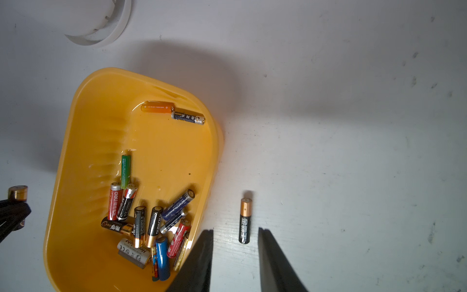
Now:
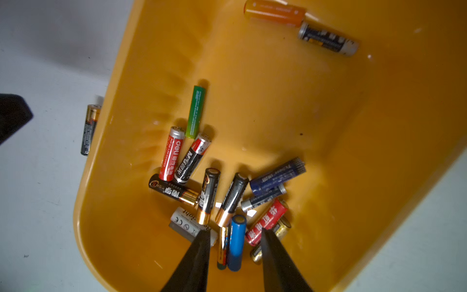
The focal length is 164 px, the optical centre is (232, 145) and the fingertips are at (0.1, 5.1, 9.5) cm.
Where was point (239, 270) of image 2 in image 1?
[167, 279]
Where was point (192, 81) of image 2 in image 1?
[121, 152]
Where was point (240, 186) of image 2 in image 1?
[154, 216]
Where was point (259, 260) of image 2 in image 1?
[178, 269]
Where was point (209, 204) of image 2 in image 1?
[139, 232]
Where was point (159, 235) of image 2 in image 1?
[110, 261]
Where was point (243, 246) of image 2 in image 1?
[167, 259]
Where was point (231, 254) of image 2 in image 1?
[159, 267]
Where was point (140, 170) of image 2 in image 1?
[95, 215]
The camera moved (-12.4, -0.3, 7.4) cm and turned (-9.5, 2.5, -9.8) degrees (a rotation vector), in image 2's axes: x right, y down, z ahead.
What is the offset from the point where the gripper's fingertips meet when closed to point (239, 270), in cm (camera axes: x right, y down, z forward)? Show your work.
In image 1: (167, 279)
Lens distortion: small
With the camera's turn undone = (167, 279) rotated by (9.5, -2.5, 9.8) degrees = (148, 229)
Disparity in x = 148 - 239 = -91 px
Pixels from centre = 148 - 232 = -84 px
Depth = (focal length * move right - pixels from centre * move ahead) / disparity = (164 * (-12.4) - (-84) * 7.4) / (-91) = (-2033.6 - (-621.6)) / (-91) = -1412 / (-91) = 15.5 cm
Right of the camera ≈ 0.6 cm
Down from the camera ≈ 11.1 cm
Offset = (right, down, depth) - fingertips = (0.6, 11.1, 15.5) - (0.1, 5.1, 9.5) = (0.5, 6.0, 6.0) cm
If I closed now, would that point be between the fingertips? no
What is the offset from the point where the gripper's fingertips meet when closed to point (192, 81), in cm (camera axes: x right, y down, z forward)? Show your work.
In image 1: (121, 152)
Lens distortion: small
With the camera's turn undone = (121, 152) rotated by (9.5, -2.5, 9.8) degrees = (111, 104)
Disparity in x = 111 - 192 = -81 px
Pixels from centre = 111 - 232 = -121 px
Depth = (focal length * move right - pixels from centre * move ahead) / disparity = (164 * (-12.4) - (-121) * 7.4) / (-81) = (-2033.6 - (-895.4)) / (-81) = -1138.2 / (-81) = 14.1 cm
Right of the camera ≈ -3.5 cm
Down from the camera ≈ -5.1 cm
Offset = (right, down, depth) - fingertips = (-3.5, -5.1, 14.1) - (0.1, 5.1, 9.5) = (-3.6, -10.2, 4.6) cm
If I closed now, would that point be between the fingertips? no
